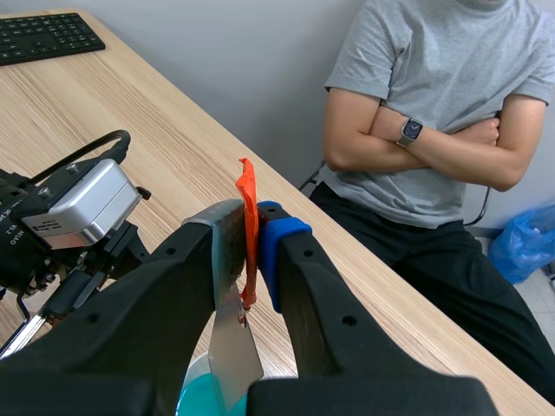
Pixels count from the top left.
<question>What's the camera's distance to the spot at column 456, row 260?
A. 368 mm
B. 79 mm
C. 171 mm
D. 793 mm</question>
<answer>D</answer>
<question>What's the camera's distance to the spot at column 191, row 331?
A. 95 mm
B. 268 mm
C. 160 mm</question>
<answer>A</answer>
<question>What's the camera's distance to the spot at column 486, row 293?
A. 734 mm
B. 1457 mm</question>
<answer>A</answer>
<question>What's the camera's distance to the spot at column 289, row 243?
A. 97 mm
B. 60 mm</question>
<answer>A</answer>
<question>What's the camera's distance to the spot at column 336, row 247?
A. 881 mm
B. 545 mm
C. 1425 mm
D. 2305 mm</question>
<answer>B</answer>
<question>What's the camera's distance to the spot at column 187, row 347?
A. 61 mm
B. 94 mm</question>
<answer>B</answer>
